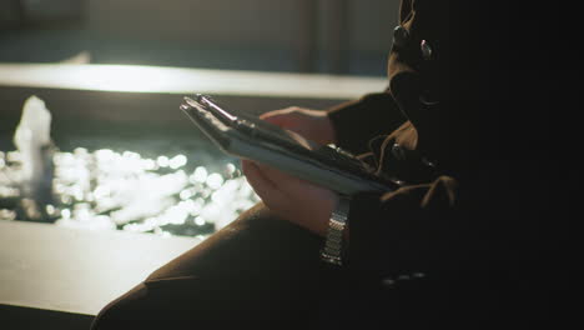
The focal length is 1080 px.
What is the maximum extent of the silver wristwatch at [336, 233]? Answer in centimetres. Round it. 7
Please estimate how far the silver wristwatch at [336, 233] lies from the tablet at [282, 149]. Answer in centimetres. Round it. 10
